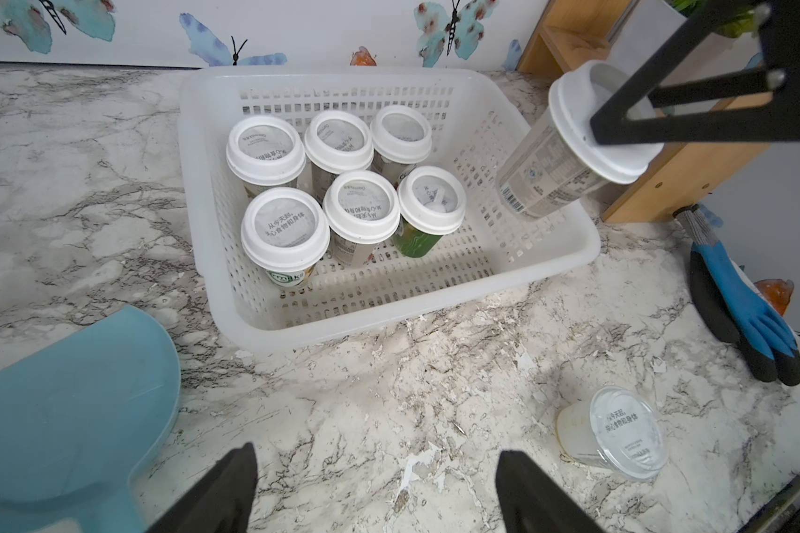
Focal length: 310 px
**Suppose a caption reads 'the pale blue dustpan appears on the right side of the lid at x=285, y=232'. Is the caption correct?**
no

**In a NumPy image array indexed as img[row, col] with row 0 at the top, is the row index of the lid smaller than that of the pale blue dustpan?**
yes

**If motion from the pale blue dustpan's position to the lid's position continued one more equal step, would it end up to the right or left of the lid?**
right

